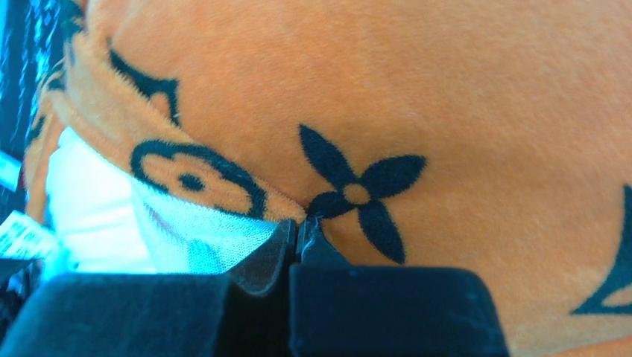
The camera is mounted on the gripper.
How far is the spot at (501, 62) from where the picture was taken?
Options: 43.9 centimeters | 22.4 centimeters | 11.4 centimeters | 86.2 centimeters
11.4 centimeters
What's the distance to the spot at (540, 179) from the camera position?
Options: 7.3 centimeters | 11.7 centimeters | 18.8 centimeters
11.7 centimeters
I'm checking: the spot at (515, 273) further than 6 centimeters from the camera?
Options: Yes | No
Yes
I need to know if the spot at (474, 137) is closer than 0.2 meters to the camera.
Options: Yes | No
Yes
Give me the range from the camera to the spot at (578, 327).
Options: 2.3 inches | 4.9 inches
4.9 inches
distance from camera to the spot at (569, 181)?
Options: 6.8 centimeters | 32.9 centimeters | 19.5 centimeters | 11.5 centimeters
11.5 centimeters
